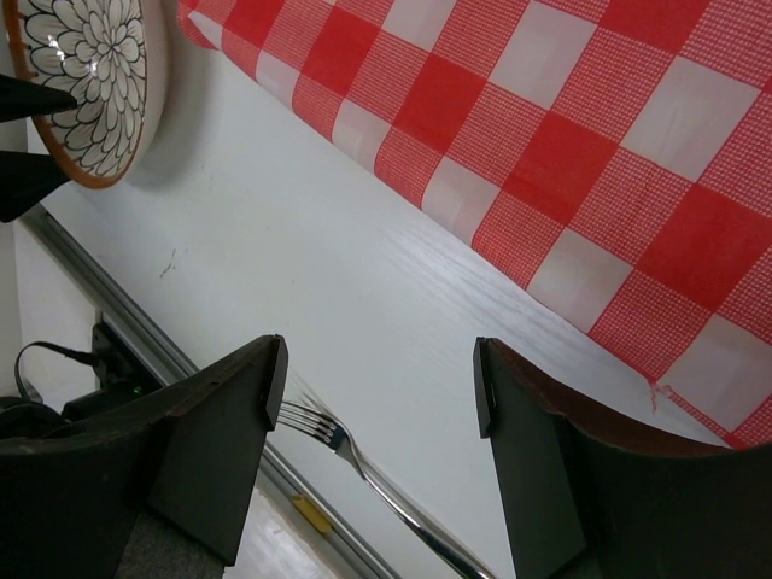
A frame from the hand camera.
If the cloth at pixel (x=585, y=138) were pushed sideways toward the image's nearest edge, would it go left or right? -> right
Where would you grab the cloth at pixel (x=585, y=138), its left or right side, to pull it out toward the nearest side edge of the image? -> right
